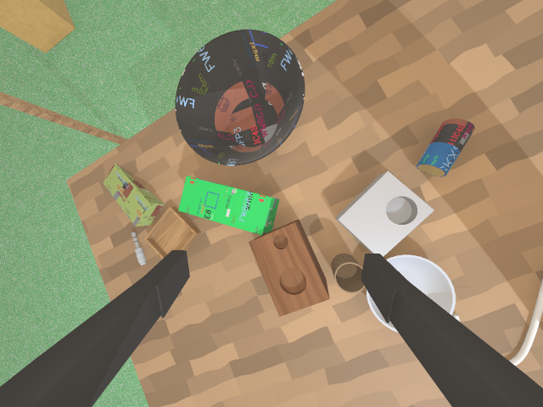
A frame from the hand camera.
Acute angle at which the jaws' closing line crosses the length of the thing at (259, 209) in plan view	14 deg
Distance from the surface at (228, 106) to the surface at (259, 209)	18 centimeters
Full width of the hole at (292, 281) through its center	3 centimeters
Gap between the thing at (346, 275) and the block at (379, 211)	2 centimeters
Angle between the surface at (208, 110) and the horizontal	58 deg
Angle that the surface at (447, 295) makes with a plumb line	28 deg
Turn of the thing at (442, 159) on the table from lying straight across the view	61 deg
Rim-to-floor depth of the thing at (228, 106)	7 centimeters
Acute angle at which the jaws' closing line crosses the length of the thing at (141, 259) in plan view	67 deg
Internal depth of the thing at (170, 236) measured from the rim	1 centimeter
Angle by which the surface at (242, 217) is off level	0 deg
